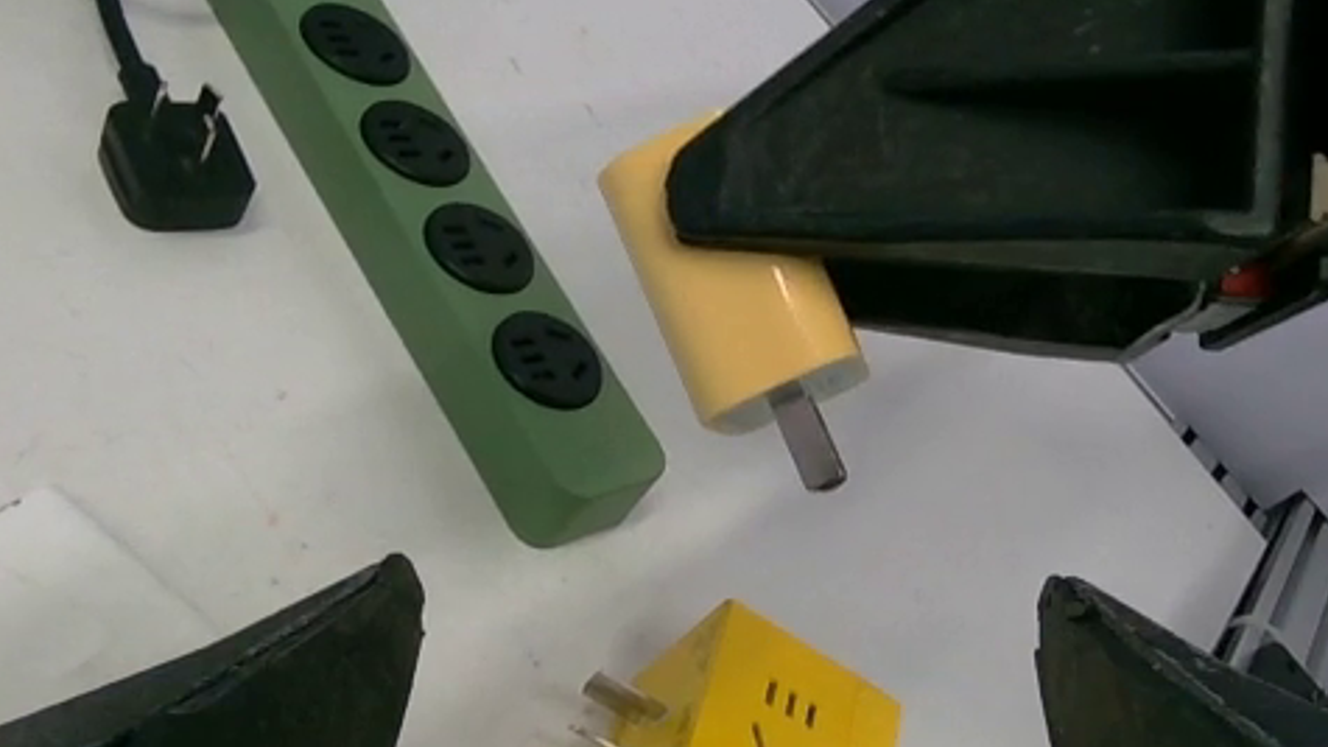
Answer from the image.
What does the plug @ x=171, y=158 measure across? (Unit: m)
Answer:
0.037
Depth to the green power strip, please. (Unit: m)
Answer:
0.326
